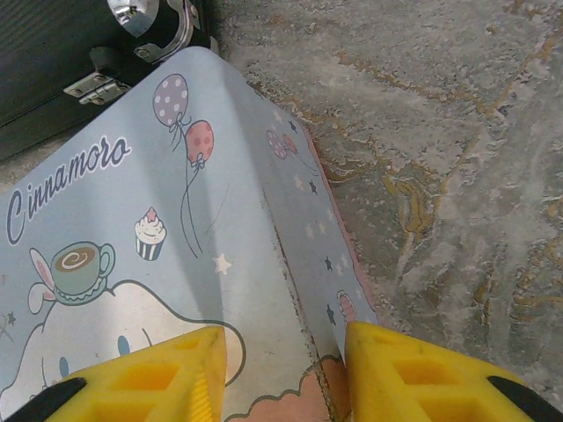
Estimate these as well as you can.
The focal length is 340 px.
| the point at (52, 108) depth value | 20.3 cm |
| the point at (540, 288) depth value | 12.3 cm |
| the point at (259, 325) depth value | 9.0 cm |
| the point at (449, 107) depth value | 14.1 cm |
